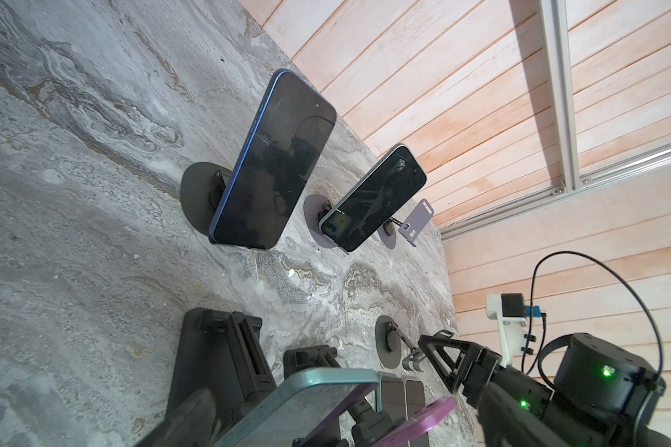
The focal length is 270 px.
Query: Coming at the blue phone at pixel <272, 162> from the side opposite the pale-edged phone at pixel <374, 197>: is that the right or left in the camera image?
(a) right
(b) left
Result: (b) left
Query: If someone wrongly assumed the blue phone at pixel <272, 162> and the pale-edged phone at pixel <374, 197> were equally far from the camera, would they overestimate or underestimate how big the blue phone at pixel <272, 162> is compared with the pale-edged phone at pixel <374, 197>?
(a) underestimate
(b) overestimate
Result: (b) overestimate
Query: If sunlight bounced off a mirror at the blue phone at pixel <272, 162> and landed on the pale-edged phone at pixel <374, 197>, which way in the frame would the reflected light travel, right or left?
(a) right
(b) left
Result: (a) right
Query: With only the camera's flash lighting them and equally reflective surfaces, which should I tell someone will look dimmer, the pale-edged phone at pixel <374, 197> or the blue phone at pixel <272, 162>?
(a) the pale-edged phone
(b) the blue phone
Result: (a) the pale-edged phone
